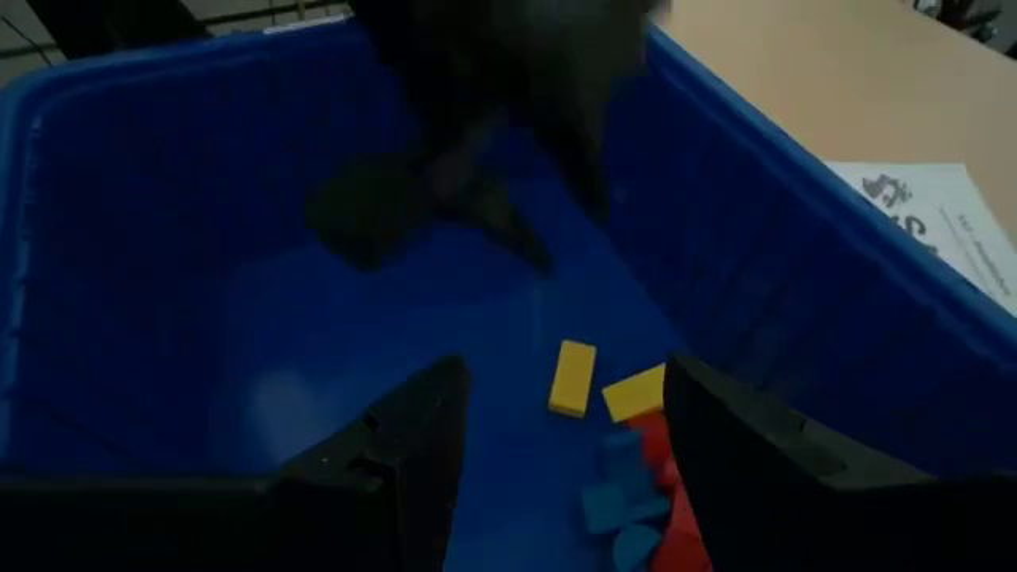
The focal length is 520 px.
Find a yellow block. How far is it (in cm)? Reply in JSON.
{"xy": [574, 375], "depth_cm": 42.3}
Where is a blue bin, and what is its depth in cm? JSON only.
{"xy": [202, 343], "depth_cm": 44.1}
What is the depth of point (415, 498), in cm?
7.0
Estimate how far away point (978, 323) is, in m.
0.24
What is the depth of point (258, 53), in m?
0.37
